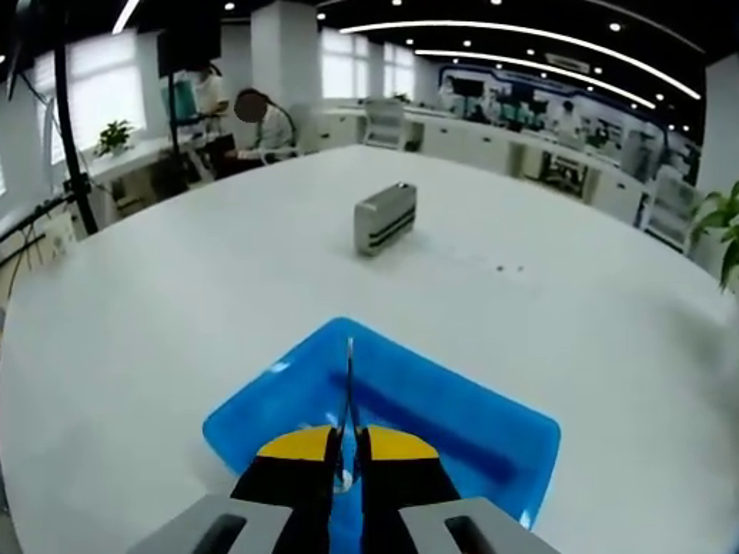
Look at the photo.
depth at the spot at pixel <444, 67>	4.97 metres
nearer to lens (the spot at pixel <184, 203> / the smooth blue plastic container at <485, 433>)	The smooth blue plastic container at <485, 433>
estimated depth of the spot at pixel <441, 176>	0.73 metres
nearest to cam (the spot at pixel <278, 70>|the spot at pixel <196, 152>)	The spot at pixel <196, 152>
